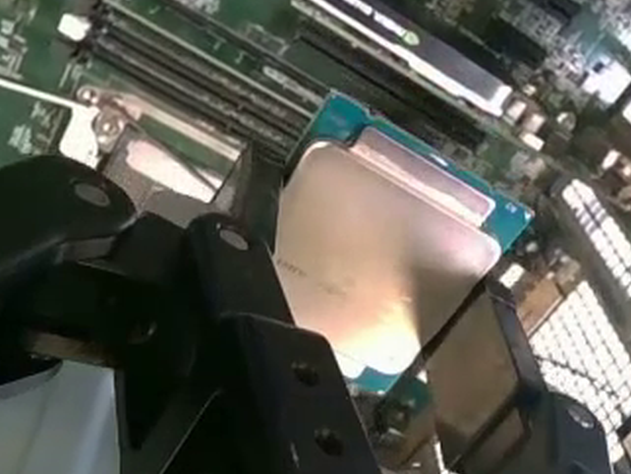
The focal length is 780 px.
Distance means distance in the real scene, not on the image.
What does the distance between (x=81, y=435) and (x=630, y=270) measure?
0.24 meters

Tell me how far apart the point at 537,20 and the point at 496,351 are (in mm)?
214

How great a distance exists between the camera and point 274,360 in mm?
86

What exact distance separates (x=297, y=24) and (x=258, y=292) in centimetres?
22.6

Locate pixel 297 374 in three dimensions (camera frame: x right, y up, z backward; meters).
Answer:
(-0.002, -0.016, -0.088)

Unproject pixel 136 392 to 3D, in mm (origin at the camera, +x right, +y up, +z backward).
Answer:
(-24, -21, -105)

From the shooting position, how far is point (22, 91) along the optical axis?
1.050 feet

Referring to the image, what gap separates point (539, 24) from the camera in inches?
12.26

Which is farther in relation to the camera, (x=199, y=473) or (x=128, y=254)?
(x=128, y=254)

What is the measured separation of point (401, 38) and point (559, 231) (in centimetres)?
14.1

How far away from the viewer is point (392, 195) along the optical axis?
0.14 meters

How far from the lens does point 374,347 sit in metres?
0.15

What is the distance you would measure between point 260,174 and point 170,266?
3.5 centimetres

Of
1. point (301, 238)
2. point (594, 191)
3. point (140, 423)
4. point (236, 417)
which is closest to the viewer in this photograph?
point (236, 417)

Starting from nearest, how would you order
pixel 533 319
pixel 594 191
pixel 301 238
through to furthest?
pixel 301 238 → pixel 594 191 → pixel 533 319

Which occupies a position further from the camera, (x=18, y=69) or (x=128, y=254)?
(x=18, y=69)

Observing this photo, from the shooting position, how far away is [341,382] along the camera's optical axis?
0.09 m

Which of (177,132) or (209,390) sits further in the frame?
(177,132)

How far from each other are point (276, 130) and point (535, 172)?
0.12m

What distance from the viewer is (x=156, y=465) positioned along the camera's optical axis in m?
0.10

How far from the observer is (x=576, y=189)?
324 millimetres

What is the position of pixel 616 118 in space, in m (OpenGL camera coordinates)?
(0.127, 0.050, -0.325)

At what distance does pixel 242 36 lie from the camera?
0.31 metres
